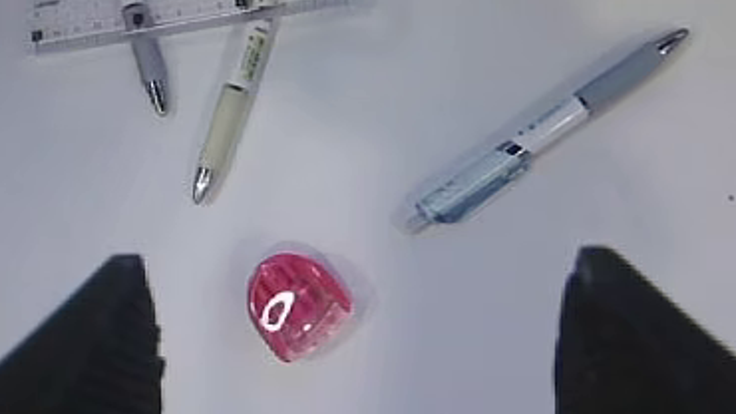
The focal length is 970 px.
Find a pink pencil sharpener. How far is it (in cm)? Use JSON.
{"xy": [301, 305], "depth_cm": 40.4}
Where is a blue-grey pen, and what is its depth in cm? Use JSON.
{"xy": [496, 166], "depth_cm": 41.3}
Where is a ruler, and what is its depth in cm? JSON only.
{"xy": [193, 0], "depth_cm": 46.3}
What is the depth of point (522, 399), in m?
0.396
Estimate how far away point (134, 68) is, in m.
0.465
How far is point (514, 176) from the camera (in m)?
0.416
